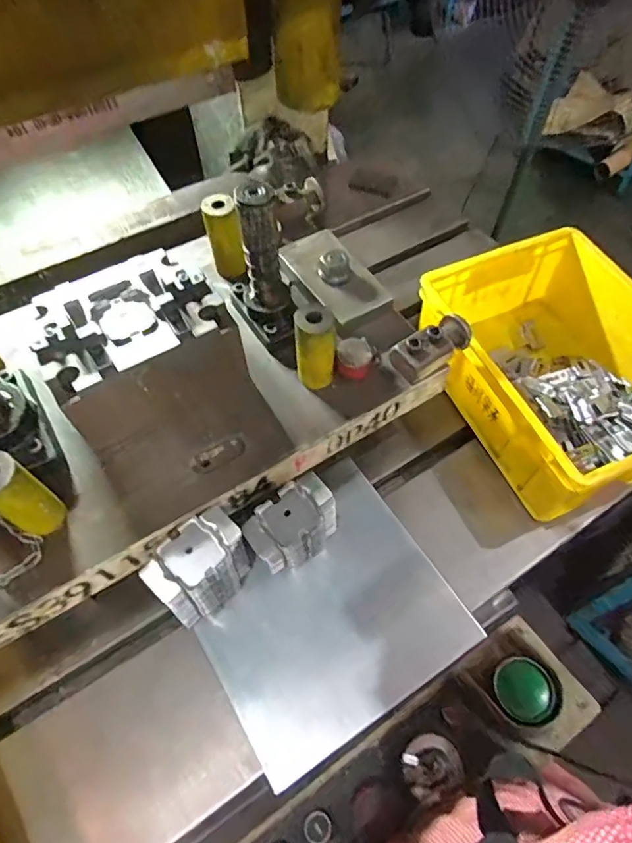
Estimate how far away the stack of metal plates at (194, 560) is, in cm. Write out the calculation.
Endpoints: (160, 601), (240, 527)
Actual span: about 11.2 cm
Apparent span = sqrt((240 - 160)^2 + (601 - 527)^2) = 109 px
Focal length: about 510 px
Distance from the camera = focal length * actual span / apparent span = 510 * 11.2 / 109 = 52.4 cm
